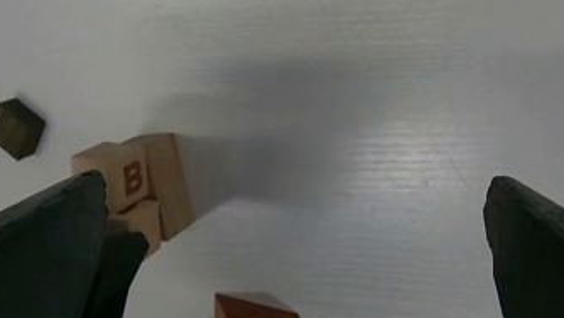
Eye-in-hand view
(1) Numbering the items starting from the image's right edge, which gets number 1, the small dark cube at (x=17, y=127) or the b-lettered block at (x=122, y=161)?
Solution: The b-lettered block
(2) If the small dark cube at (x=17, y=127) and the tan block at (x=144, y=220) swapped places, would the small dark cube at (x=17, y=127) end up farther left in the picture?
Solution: No
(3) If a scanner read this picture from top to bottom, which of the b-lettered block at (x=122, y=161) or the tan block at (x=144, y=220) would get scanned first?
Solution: The b-lettered block
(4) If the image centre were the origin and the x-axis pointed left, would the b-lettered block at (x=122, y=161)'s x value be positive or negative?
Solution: Positive
